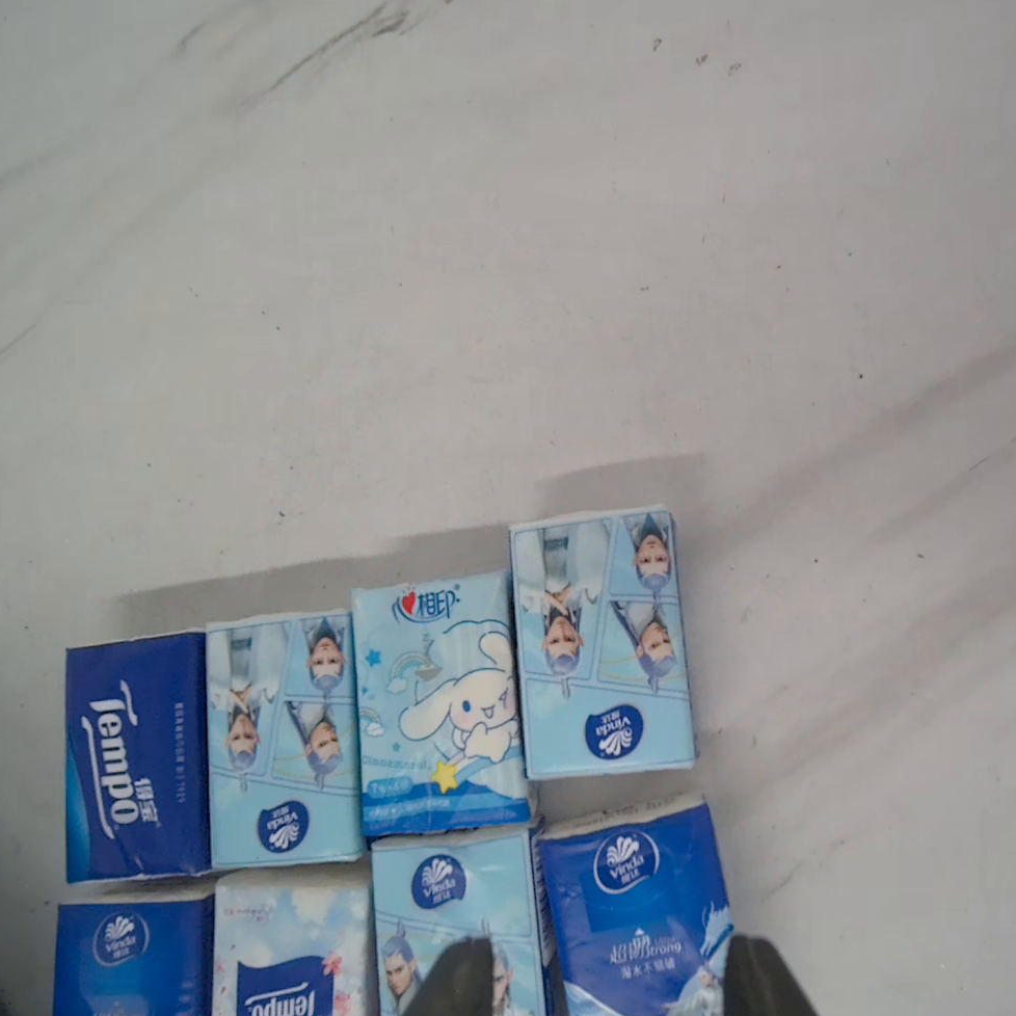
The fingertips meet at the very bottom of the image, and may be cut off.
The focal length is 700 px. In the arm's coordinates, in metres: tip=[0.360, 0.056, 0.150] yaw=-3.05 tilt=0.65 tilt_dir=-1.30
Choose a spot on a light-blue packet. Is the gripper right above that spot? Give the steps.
Light-blue packet: at (277, 661)
Where the gripper would land: (659, 839)
Error right in the image ≈ -0.121 m
Error up in the image ≈ 0.046 m
Image right, in the arm's axes = (cos(yaw), sin(yaw)) = (cos(-3.05), sin(-3.05)) = (-0.996, -0.091)
Image up, in the arm's axes = (-sin(yaw), cos(yaw)) = (0.091, -0.996)
Move = error right · image right + error up · image up = -0.121 · (-0.996, -0.091) + 0.046 · (0.091, -0.996) = (0.125, -0.035) m
New position = tip + move = (0.360, 0.056) + (0.125, -0.035) = (0.485, 0.021) m
Distance to move = √(0.125² + (-0.035)²) = 0.130 m
Lined up (within 0.02 m)? 0.130 ≥ 0.02, so no
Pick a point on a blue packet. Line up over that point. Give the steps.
Blue packet: at (631, 863)
Where the gripper would land: (659, 839)
Error right in the image ≈ -0.008 m
Error up in the image ≈ -0.007 m
Image right, in the arm's axes = (cos(yaw), sin(yaw)) = (cos(-3.05), sin(-3.05)) = (-0.996, -0.091)
Image up, in the arm's axes = (-sin(yaw), cos(yaw)) = (0.091, -0.996)
Move = error right · image right + error up · image up = -0.008 · (-0.996, -0.091) + (-0.007) · (0.091, -0.996) = (0.007, 0.008) m
New position = tip + move = (0.360, 0.056) + (0.007, 0.008) = (0.367, 0.064) m
Distance to move = √(0.007² + 0.008²) = 0.011 m
Lined up already (within 0.02 m)? 0.011 < 0.02, so yes
